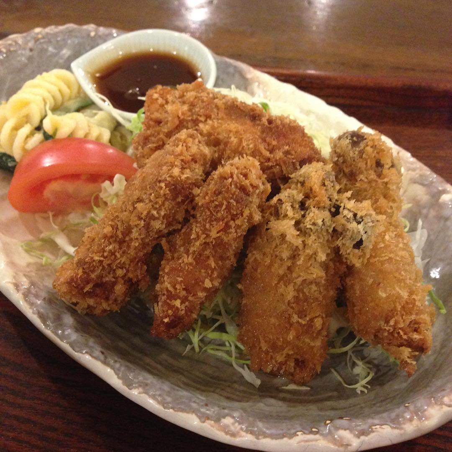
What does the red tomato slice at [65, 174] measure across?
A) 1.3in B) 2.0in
A)
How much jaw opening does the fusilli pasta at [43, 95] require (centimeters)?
1.7cm
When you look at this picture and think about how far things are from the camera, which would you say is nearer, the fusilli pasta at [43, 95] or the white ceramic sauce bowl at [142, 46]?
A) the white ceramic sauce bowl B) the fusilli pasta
B)
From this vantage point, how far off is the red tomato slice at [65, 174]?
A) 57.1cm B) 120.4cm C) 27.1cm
C)
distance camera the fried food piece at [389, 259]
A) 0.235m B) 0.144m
A)
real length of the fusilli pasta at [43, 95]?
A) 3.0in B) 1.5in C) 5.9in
B)
